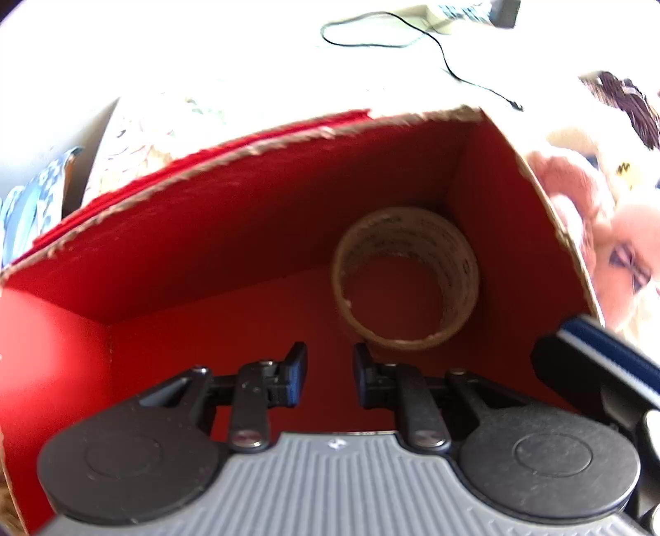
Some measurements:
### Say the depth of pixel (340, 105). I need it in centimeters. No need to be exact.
40 cm.

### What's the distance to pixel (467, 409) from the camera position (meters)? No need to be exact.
It's roughly 0.07 m from the lens.

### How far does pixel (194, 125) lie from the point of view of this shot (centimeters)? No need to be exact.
Its depth is about 40 cm.

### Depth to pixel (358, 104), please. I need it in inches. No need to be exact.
Looks like 16 in.

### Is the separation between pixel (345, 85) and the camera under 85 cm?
yes

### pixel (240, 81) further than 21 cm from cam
yes

